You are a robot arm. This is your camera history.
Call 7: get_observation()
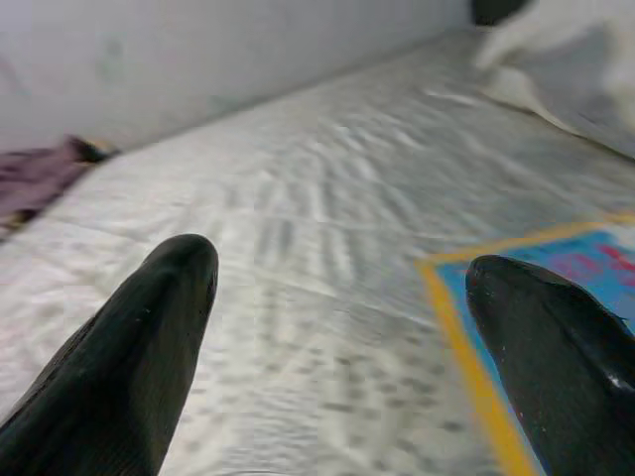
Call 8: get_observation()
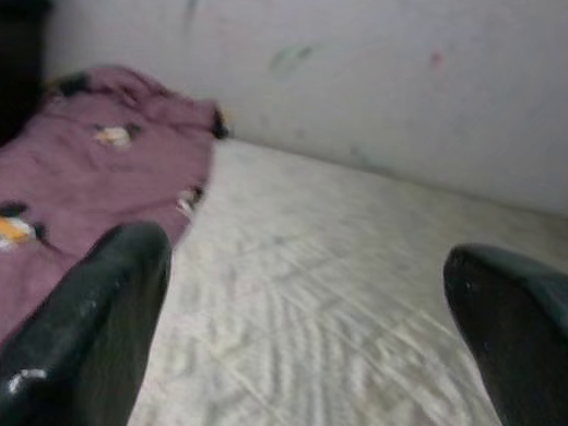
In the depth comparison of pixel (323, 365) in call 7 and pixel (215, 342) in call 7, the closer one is pixel (323, 365) in call 7.
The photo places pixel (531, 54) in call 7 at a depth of 0.463 metres.
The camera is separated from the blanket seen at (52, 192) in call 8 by 0.833 metres.
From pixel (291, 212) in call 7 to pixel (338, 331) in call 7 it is 0.240 metres.
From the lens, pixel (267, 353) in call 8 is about 0.639 metres away.
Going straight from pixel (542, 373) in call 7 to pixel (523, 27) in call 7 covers 0.546 metres.
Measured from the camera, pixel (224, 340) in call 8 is 0.640 metres away.
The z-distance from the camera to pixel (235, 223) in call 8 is 0.948 metres.
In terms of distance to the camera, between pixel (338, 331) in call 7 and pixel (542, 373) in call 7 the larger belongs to pixel (338, 331) in call 7.
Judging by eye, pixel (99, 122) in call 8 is 1.128 metres from the camera.
